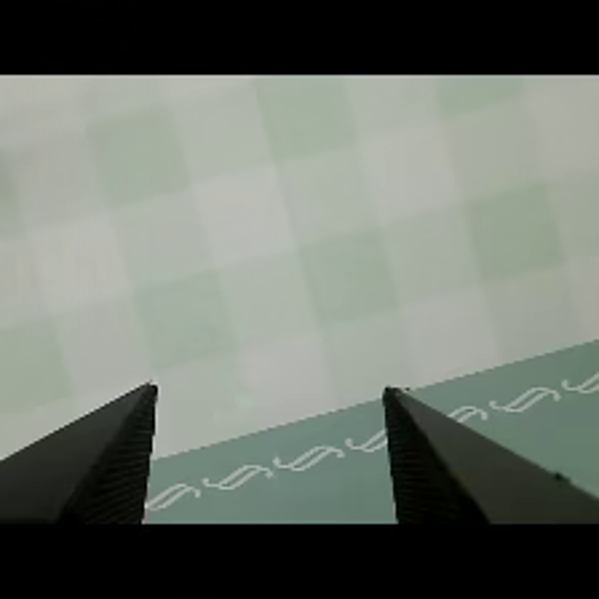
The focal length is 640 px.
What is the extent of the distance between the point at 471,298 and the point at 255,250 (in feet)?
0.332

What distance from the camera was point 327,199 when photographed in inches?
11.42

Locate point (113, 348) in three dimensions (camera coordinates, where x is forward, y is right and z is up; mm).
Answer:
(294, -76, -18)

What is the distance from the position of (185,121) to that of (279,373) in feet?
0.397

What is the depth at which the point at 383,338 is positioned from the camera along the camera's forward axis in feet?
0.965

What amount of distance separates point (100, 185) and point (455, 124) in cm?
16.2

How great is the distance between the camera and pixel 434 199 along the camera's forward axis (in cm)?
29.0

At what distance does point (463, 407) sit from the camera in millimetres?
296

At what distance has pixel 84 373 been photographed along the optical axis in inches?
11.59

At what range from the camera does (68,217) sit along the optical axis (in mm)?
290

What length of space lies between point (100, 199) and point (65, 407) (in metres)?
0.097

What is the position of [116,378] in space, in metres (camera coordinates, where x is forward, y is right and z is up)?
(0.295, -0.075, -0.032)

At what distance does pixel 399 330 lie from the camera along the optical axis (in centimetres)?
29.4

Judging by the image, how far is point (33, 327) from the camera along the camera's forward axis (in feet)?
0.961

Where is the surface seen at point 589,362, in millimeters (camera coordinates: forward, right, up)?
(295, 143, -24)

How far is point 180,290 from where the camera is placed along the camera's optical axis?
0.959ft

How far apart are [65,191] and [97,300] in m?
0.051

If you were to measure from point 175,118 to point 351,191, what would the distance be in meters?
0.085
